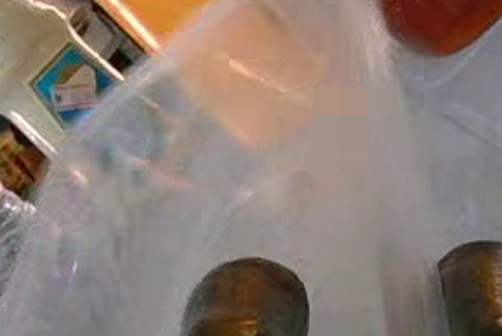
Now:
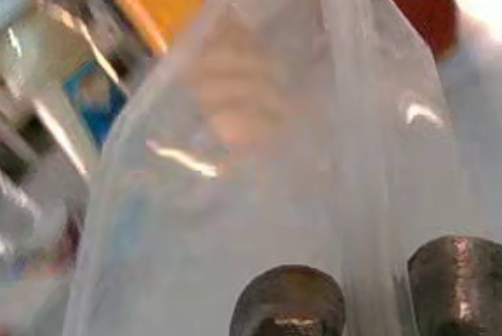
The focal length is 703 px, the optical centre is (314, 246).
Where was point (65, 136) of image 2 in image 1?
[48, 148]
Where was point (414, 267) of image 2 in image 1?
on the gripper
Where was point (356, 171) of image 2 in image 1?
moved
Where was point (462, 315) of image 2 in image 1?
on the gripper
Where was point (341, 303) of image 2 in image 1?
on the gripper
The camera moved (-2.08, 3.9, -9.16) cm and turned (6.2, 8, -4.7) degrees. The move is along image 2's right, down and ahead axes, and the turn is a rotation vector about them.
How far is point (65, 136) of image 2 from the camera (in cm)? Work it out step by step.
Same point in image 1: (48, 148)
Lens distortion: small
With the camera's turn undone = (48, 148) rotated by (-6.2, -8, 4.7) degrees = (-61, 194)
Shift in x = -61 - 65 = -126 px
Pixels from centre = -61 - 314 = -375 px
Depth = (focal length · move right - pixels from centre · move ahead) / shift = (703 · (-2.08) - (-375) · (-9.16)) / (-126) = (-1462.24 - 3435) / (-126) = -4897.24 / (-126) = 38.9 cm
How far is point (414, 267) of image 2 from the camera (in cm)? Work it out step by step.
Same point in image 1: it moves with the camera, so can't triangulate
Estimated depth ≈ 9.5 cm
